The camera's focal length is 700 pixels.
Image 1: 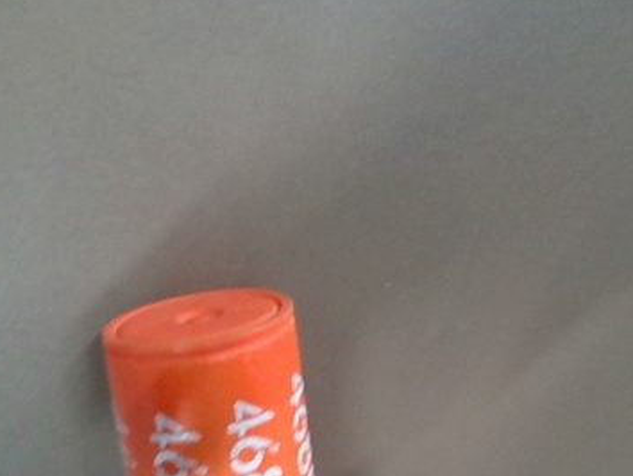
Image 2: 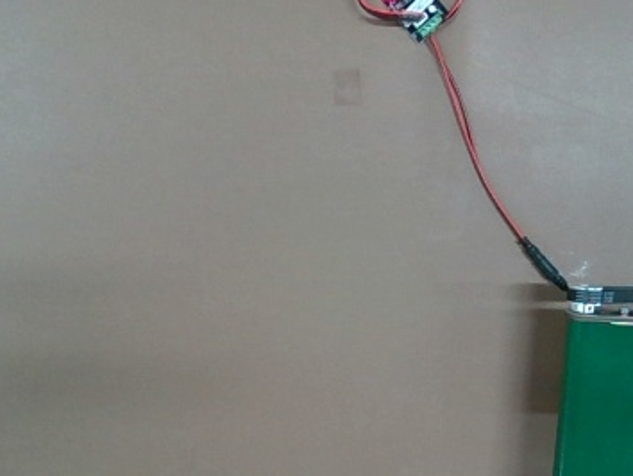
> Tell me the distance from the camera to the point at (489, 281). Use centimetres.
60.6 centimetres
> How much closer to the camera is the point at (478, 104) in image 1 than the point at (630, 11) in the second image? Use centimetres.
38.8 centimetres
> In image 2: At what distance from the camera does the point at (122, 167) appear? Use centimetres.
59.1 centimetres
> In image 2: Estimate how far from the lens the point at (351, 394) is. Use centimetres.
61.3 centimetres
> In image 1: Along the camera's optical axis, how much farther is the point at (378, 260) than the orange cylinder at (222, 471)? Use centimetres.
4.3 centimetres
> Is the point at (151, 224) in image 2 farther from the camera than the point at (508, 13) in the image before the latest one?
yes
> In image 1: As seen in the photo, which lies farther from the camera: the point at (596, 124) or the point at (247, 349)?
the point at (596, 124)
